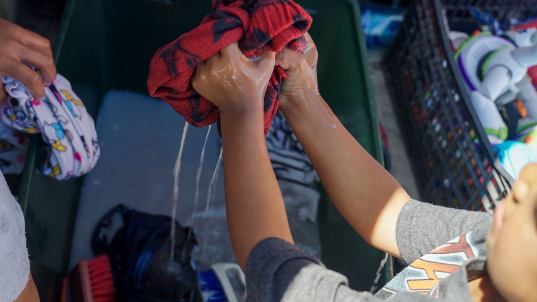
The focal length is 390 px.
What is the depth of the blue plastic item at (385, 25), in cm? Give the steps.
Edges: (360, 10), (406, 10)
Actual span ≈ 18.9 cm
Span in pixels = 406 - 360 = 46 px
Depth = focal length * actual span / span in pixels = 390 * 18.9 / 46 = 160.2 cm
